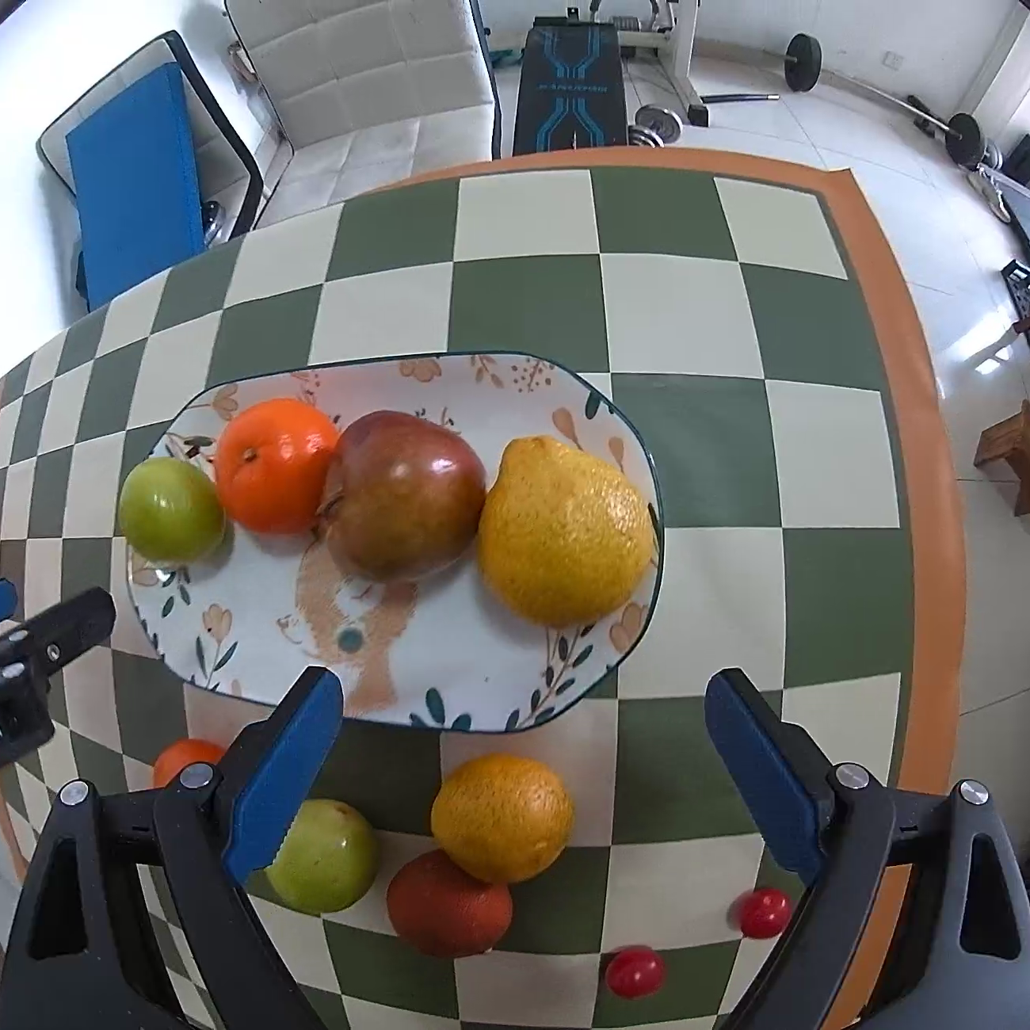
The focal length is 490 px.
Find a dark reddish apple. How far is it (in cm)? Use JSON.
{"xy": [404, 495], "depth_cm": 15.6}
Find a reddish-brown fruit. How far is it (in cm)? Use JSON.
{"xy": [444, 913], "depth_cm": 15.6}
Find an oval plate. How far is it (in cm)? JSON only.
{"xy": [430, 652], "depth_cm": 20.7}
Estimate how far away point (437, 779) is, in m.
0.21
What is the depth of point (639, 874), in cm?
19.3
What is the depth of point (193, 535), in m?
0.19
